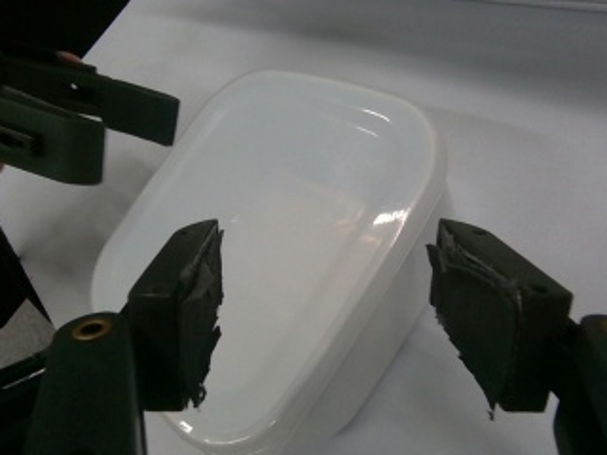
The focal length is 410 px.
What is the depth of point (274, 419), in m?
0.109
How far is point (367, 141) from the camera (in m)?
0.130
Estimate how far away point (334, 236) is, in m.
0.123
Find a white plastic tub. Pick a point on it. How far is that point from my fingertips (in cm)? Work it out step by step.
Where the fingertips would meet: pixel (325, 251), depth ≈ 11.2 cm
White plastic tub: pixel (306, 160), depth ≈ 14.0 cm
Ahead = object depth − fingertip depth = 14.0 − 11.2 = 2.8 cm
Right of the fingertips ≈ -0.4 cm
Down from the fingertips ≈ -2.9 cm
Distance = √(ahead² + right² + down²) = √(2.8² + (-0.4)² + (-2.9)²) = 4.1 cm
